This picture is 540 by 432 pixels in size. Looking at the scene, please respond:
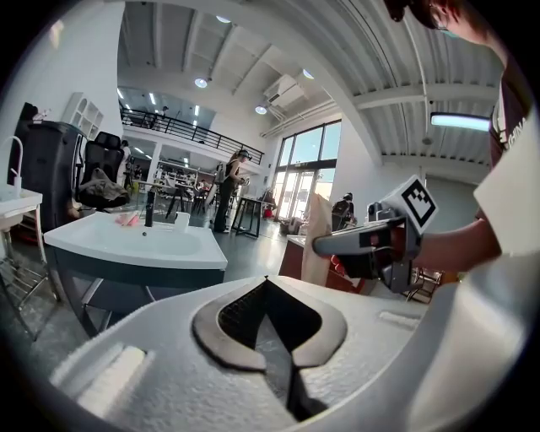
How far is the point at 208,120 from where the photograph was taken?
565.8cm

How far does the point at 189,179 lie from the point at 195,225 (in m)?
4.065

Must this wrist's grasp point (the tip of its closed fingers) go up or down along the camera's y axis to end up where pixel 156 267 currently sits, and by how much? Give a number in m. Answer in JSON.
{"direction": "down", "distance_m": 0.118}

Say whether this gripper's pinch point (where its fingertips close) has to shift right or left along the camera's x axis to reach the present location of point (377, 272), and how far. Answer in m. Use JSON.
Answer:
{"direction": "right", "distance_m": 0.151}

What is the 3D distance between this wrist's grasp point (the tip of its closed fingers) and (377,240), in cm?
12.8

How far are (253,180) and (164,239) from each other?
281.61 inches

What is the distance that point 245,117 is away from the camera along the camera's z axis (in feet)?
18.853

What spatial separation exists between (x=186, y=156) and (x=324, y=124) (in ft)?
21.174

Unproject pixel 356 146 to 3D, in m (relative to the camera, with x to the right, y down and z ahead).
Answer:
(2.458, -1.936, 2.925)

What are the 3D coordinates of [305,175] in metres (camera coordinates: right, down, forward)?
(1.451, -1.583, 4.818)

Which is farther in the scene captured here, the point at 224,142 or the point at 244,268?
the point at 224,142

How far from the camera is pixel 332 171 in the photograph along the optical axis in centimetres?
389.1

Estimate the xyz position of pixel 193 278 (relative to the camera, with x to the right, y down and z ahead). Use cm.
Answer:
(-26.8, 22.7, 38.5)

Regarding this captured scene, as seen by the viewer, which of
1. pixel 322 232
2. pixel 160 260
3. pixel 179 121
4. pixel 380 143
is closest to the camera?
pixel 322 232

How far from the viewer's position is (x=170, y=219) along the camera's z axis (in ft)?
6.875

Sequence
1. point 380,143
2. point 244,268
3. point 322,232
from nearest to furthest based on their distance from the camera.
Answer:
point 322,232 < point 244,268 < point 380,143

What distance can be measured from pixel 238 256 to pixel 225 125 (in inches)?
259.37

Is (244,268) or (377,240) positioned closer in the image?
(377,240)

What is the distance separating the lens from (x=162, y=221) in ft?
6.178

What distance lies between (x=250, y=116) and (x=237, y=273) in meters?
7.563

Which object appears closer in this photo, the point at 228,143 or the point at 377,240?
the point at 377,240

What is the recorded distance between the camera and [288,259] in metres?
1.144

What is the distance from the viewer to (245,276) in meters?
1.172

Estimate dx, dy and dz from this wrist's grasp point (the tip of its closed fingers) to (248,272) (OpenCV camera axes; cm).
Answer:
(-22.4, 55.2, 114.0)

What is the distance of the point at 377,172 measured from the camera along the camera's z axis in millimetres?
2471

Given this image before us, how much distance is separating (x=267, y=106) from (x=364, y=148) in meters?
4.735

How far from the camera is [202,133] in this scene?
4906 mm
